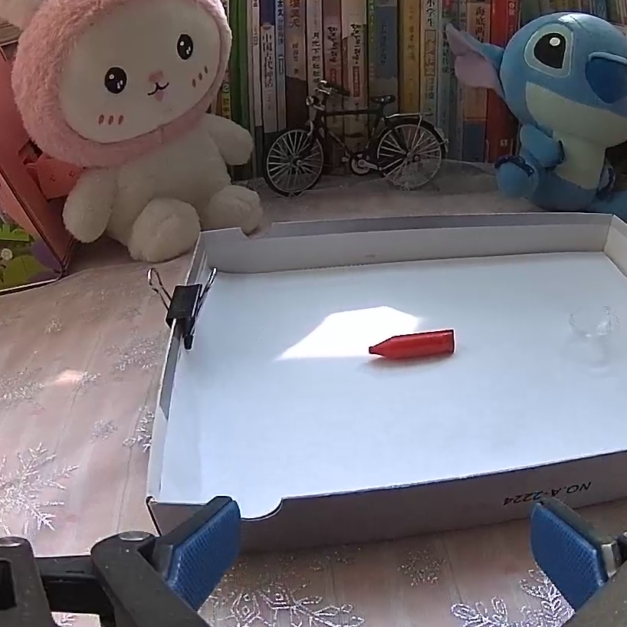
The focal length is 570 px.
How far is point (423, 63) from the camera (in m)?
0.527
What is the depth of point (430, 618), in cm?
18.8
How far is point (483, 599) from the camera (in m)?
0.194
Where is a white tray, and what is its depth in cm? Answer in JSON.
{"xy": [392, 506], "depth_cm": 19.8}
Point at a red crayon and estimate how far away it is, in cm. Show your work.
Pixel: (415, 346)
Edge pixels: (368, 350), (455, 342)
Span in the image = √((455 - 368)² + (350 - 342)²) = 87 px
True span ≈ 4.6 cm
Distance from the camera = focal length · true span / span in the image = 570 · 4.6 / 87 = 30.1 cm
